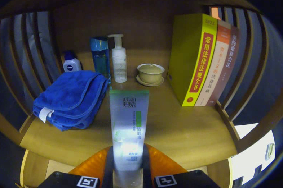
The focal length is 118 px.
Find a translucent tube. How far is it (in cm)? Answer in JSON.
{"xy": [128, 129], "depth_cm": 11.3}
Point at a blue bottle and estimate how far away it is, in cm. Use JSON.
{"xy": [100, 55], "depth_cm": 31.9}
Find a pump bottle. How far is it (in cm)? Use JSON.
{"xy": [118, 58], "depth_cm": 34.3}
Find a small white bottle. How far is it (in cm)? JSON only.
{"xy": [71, 63], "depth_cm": 36.2}
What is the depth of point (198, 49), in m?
0.187
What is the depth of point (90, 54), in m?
0.375
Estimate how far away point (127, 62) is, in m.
0.389
